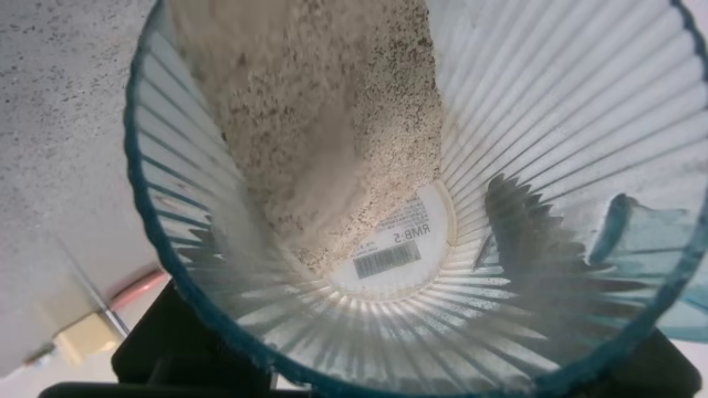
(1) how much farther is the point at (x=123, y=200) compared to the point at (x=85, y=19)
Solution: roughly 27.4 cm
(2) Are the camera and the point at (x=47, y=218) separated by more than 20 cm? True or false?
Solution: true
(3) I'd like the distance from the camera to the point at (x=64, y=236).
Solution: roughly 44.6 cm
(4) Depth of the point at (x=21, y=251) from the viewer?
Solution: roughly 40.5 cm
